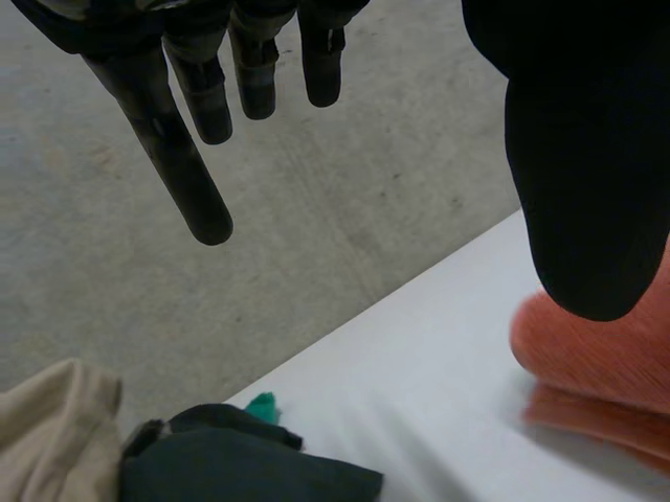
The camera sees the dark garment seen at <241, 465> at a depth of 261mm.
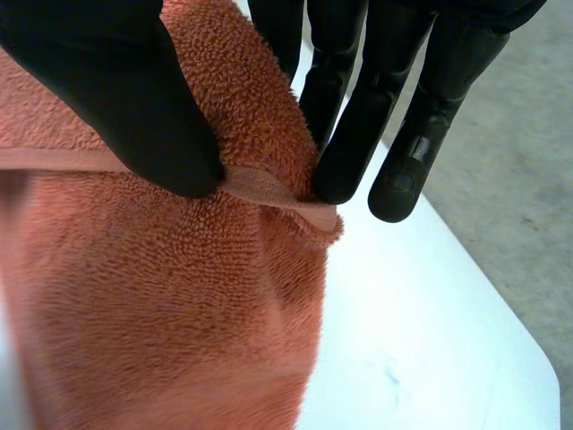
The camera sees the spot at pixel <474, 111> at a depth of 575mm.
